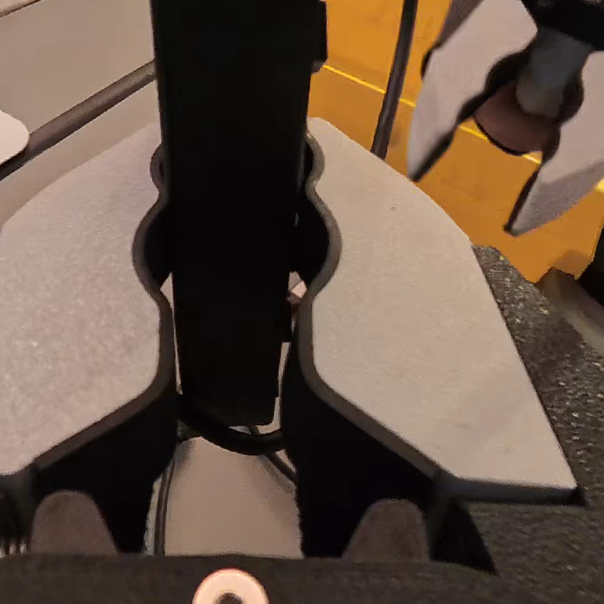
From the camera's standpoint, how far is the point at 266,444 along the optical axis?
144 mm

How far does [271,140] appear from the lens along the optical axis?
87 mm

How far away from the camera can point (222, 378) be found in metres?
0.128

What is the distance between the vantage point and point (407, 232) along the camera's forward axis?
98 mm

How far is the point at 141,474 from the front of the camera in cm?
7.9

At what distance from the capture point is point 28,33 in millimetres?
547

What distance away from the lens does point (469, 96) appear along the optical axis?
0.795 feet

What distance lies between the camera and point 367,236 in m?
0.097
